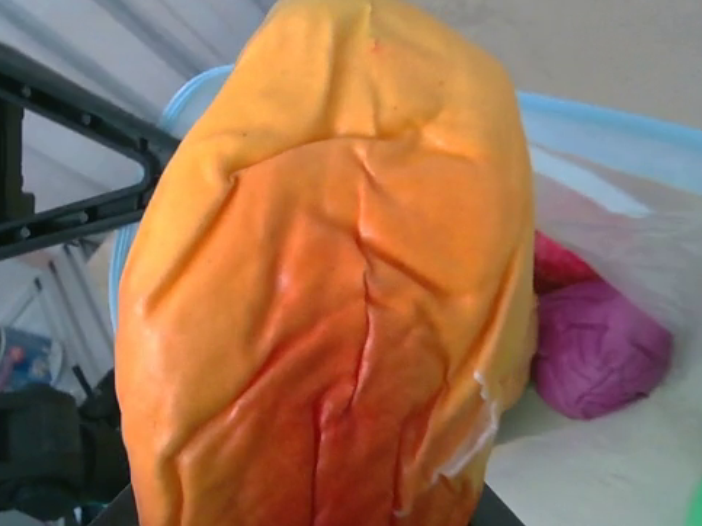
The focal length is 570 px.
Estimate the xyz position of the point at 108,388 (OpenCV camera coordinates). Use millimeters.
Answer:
(-231, 120, 524)

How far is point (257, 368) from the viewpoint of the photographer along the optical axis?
68 mm

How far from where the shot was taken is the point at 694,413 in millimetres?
322

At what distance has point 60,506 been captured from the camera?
40.1 centimetres

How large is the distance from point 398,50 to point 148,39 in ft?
1.993

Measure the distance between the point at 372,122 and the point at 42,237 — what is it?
11.2cm

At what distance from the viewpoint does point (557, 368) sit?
300mm

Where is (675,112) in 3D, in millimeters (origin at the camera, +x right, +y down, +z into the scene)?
(206, -96, 382)

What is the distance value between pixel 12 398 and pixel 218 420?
0.410 m

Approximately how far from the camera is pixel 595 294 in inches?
11.41

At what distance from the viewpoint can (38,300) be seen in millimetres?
663

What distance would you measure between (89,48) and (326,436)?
61.5 centimetres

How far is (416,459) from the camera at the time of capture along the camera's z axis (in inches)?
2.82

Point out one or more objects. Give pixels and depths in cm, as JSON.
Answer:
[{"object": "orange-red toy fruit", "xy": [320, 314], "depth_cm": 7.0}]

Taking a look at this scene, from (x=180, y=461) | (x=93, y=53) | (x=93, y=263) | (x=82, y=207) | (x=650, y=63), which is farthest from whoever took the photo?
(x=93, y=263)

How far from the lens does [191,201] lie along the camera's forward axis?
6.9 cm

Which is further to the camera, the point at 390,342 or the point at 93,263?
the point at 93,263

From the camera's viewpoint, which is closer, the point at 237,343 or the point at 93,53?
the point at 237,343
